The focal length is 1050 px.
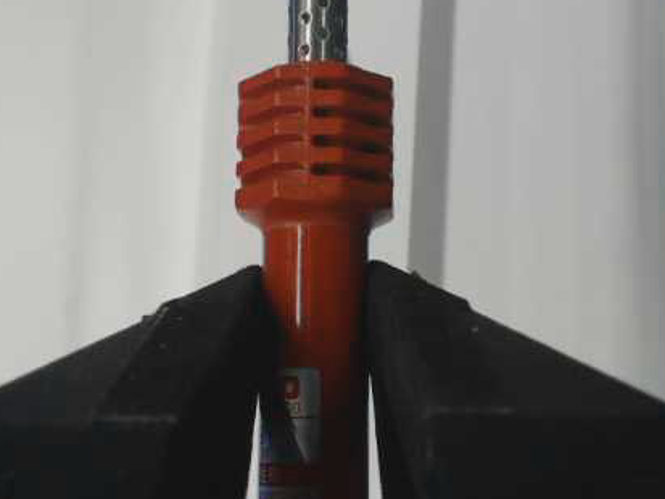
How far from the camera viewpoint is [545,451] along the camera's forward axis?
0.080 m

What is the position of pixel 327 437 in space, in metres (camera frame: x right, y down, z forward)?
(-0.001, 0.026, 0.147)

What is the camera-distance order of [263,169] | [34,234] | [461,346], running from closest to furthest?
[461,346] → [263,169] → [34,234]

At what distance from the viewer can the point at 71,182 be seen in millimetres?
311

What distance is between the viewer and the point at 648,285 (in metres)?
0.317

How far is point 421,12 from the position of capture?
32.0 cm

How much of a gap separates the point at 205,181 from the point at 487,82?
91 mm

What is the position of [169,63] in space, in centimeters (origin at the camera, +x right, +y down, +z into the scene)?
(-4.9, -5.6, 31.5)

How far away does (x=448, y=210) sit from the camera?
0.316 meters

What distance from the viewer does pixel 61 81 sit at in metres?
0.313

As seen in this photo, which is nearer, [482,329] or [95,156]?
[482,329]

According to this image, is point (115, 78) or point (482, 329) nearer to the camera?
point (482, 329)

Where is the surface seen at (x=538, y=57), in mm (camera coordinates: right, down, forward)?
(63, -59, 322)

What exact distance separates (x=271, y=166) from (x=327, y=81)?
0.049 feet

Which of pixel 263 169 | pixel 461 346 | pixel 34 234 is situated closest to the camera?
pixel 461 346

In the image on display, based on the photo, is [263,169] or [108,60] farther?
[108,60]

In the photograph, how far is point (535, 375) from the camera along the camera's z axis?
96 mm

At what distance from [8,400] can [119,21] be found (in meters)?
0.245

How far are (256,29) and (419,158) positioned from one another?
6.2cm

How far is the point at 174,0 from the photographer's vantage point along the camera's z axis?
1.040 feet

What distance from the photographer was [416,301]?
125 mm

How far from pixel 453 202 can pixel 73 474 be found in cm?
24.9

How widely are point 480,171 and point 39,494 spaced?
0.256 meters
